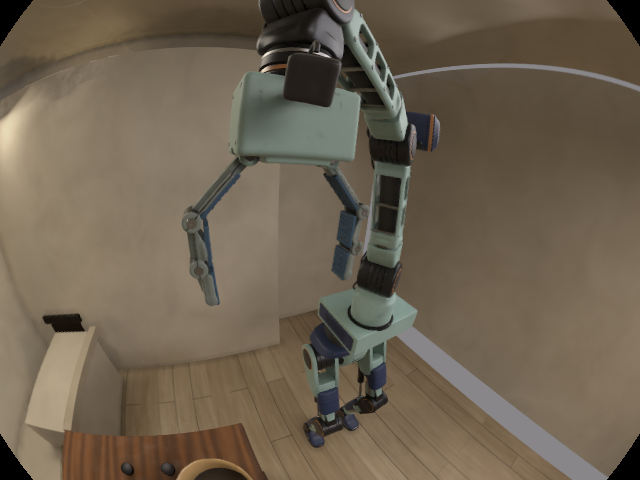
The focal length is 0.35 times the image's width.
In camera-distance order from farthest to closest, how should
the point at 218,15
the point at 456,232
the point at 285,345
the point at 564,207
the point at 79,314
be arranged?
the point at 285,345
the point at 456,232
the point at 79,314
the point at 564,207
the point at 218,15

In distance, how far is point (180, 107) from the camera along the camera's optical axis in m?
0.851

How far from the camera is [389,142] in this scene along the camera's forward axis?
393mm

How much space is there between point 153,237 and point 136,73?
0.912 m

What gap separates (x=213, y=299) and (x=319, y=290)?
6.675 feet

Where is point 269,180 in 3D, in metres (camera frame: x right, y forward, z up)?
(-0.291, 1.246, 0.343)

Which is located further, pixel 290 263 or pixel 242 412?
pixel 290 263

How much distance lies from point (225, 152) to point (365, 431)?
1.857 meters

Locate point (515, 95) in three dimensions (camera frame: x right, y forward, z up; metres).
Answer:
(1.321, 0.881, 0.976)

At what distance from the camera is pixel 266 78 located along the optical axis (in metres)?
0.118

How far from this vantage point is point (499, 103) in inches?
39.80

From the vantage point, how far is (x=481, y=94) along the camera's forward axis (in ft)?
3.636

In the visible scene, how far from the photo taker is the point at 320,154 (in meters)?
0.159

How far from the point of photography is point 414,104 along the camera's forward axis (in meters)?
1.674

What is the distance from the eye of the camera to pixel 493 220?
1260 millimetres

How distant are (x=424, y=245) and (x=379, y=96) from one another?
5.947 ft

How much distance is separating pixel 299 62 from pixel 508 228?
1689mm

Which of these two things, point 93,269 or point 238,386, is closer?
point 93,269

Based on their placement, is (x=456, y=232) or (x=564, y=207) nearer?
(x=564, y=207)

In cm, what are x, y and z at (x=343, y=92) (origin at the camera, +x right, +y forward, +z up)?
(1.8, 14.7, 11.3)

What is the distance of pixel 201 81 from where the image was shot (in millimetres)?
846

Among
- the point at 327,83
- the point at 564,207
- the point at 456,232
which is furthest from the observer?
the point at 456,232

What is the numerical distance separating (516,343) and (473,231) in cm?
93.5
